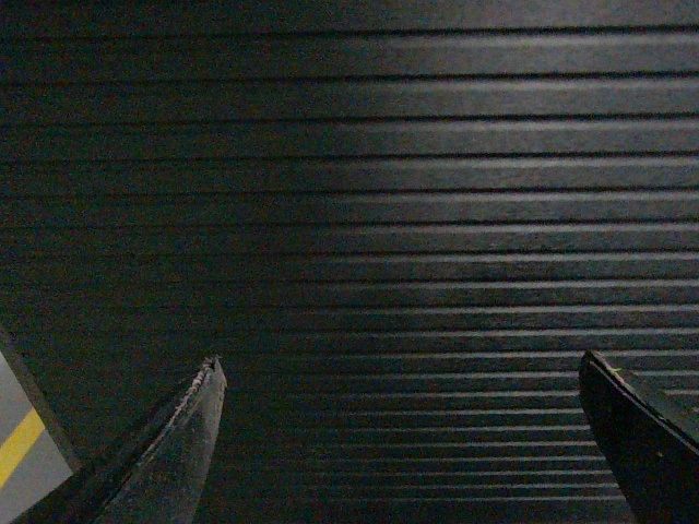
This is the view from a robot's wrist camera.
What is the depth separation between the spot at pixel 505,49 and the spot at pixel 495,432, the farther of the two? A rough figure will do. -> Roughly 15 cm farther from the camera.
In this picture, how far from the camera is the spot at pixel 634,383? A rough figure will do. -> 9 cm.
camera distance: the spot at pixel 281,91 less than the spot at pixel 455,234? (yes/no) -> Yes.
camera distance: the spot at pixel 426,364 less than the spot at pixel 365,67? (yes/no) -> No.
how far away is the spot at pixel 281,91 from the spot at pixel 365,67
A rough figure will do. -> Around 5 cm, point to point.
